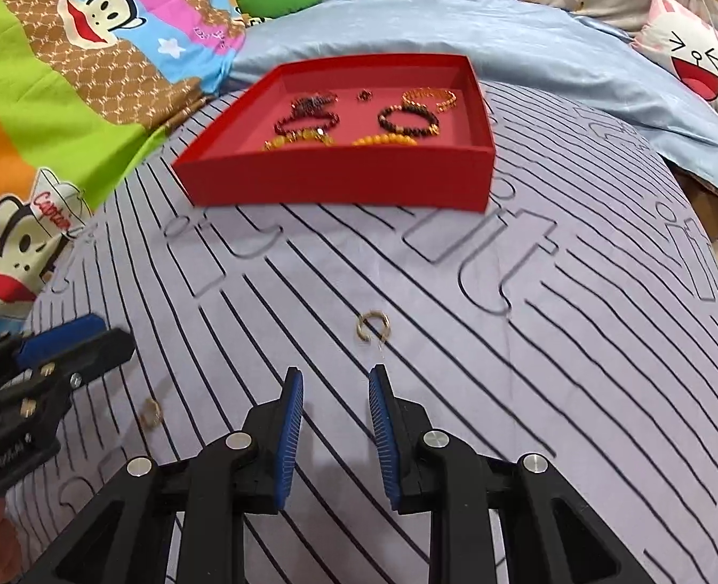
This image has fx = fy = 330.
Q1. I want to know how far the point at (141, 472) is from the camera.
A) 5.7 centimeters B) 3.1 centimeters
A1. A)

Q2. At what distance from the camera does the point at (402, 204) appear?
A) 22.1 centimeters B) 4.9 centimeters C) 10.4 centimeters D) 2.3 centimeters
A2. A)

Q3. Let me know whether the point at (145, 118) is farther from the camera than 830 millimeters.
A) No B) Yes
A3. A)

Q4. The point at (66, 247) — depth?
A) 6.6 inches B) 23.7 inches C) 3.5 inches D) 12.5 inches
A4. D)

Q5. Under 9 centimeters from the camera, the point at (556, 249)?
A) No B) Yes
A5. A)

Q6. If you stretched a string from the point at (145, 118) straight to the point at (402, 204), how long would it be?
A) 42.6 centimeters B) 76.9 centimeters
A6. A)

